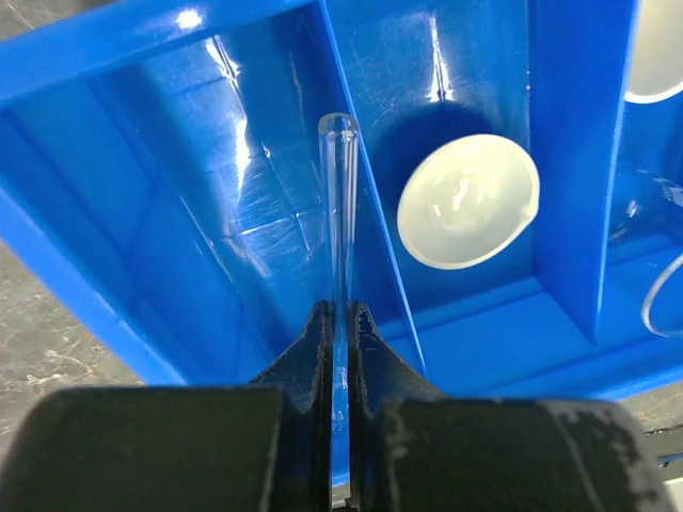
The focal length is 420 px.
Query: Depth of the point at column 217, row 118 from the viewer? In inches, please.
Result: Around 6.6 in.
Query: From the camera, how far is the point at column 65, row 195? In inches, please.
Result: Around 4.5 in.
Query: How far apart are the point at column 337, row 73 and the point at column 217, row 118 in real space, point to point? In inches, please.
Result: Around 2.1 in.
Query: Where along the depth axis is the point at column 283, row 139, counting from the camera? In inches, please.
Result: Around 7.0 in.
Query: Tell me the distance from the viewpoint to the point at column 640, row 173. In inches, please.
Result: Around 8.6 in.
Query: Taking 4 in as the threshold, is the point at column 486, row 120 beyond it from the camera? Write 1 for yes and 0 for no.
Result: 1
